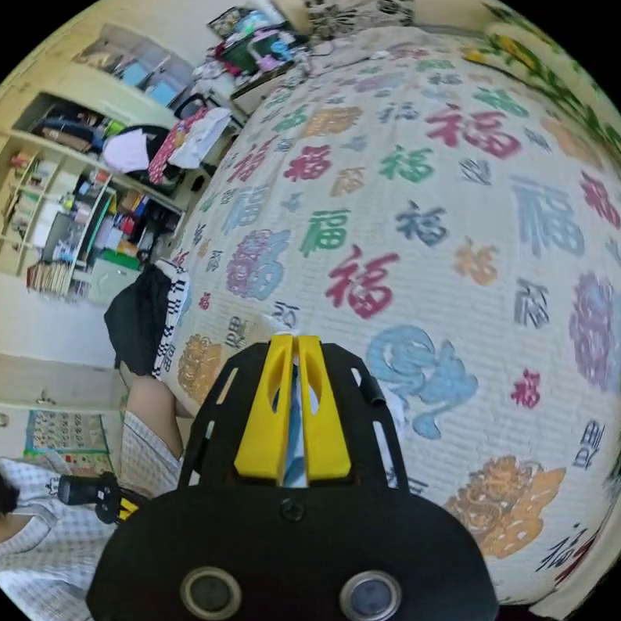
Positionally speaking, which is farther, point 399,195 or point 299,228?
point 299,228

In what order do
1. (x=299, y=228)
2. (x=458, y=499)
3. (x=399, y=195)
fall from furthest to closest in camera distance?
(x=299, y=228), (x=399, y=195), (x=458, y=499)

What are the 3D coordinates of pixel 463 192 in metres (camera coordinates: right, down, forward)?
(0.246, -0.196, 0.282)

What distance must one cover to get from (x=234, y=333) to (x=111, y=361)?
273.5 cm

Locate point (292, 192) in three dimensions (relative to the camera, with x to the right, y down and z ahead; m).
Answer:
(-0.039, -0.272, 0.471)

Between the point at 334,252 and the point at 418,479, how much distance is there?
0.37m

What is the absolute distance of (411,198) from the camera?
32.2 centimetres

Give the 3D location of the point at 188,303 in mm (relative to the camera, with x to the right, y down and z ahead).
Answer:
(-349, -29, 575)

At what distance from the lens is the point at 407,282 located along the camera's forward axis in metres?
0.30

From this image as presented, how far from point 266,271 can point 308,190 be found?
0.20 metres

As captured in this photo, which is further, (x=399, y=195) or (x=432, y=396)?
(x=399, y=195)

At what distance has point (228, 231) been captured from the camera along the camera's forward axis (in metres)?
0.56

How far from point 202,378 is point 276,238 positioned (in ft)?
1.18

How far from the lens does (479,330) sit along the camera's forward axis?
234mm

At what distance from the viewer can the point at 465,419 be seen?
21.2cm

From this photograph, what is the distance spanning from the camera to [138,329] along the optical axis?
511 millimetres

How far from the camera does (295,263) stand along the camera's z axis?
0.41 m

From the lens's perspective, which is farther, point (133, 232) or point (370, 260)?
point (133, 232)

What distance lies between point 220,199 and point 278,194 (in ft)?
0.93

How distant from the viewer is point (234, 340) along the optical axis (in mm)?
438

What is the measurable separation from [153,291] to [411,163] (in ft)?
2.26

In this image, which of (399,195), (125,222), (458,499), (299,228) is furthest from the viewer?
(125,222)

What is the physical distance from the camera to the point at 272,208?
1.605 ft
